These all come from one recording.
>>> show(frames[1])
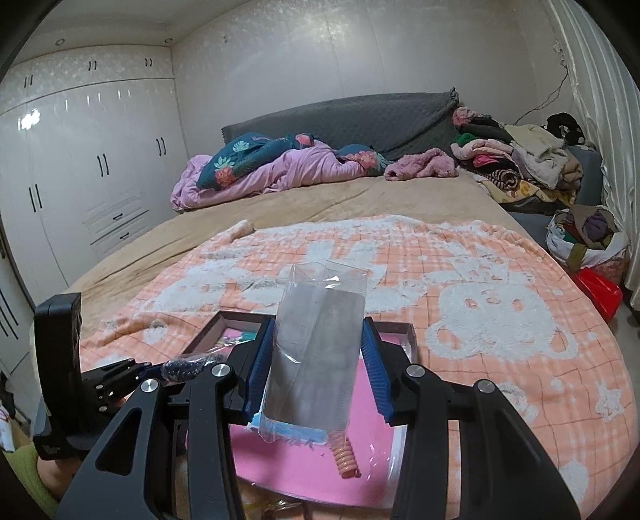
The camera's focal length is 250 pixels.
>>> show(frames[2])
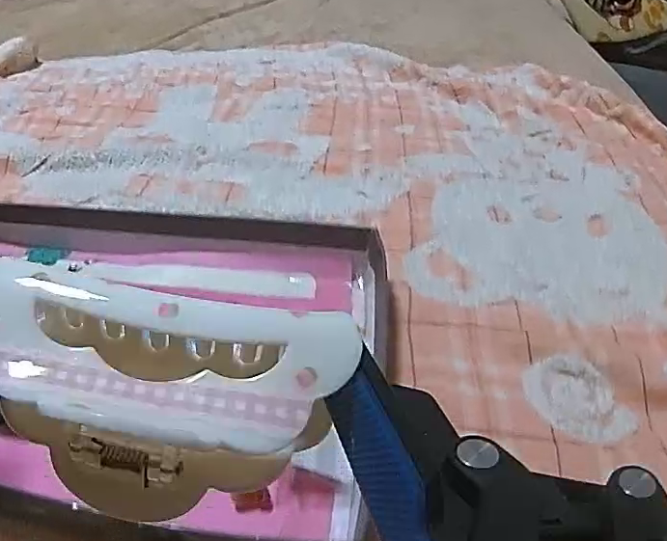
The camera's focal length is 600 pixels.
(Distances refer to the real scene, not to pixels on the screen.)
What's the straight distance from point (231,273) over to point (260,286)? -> About 23 mm
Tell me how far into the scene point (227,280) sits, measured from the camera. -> About 397 mm
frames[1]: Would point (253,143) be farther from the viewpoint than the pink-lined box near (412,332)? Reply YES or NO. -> YES
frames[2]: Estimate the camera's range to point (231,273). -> About 401 mm
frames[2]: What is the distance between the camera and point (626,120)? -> About 619 mm
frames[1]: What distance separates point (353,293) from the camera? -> About 120 mm
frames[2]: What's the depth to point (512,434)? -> About 305 mm
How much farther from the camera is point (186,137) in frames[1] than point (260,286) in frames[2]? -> 1988 mm
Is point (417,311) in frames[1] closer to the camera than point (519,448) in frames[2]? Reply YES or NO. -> NO
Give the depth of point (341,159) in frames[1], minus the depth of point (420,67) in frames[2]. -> 723 mm
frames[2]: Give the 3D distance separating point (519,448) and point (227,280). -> About 219 mm
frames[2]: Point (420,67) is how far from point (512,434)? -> About 526 mm
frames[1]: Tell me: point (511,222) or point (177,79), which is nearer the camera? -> Point (511,222)
